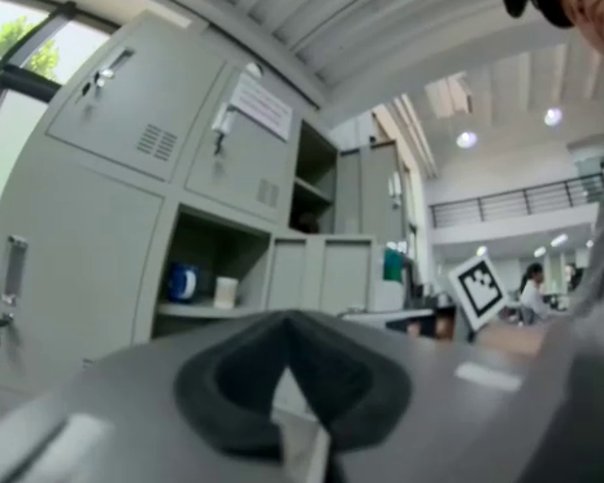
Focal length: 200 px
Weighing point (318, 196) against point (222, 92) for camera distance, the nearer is point (222, 92).
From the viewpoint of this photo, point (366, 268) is 43.3 cm away.
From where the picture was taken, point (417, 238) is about 444.3 cm away.
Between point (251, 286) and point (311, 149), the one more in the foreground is point (251, 286).
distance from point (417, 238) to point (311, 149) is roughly 454.5 cm
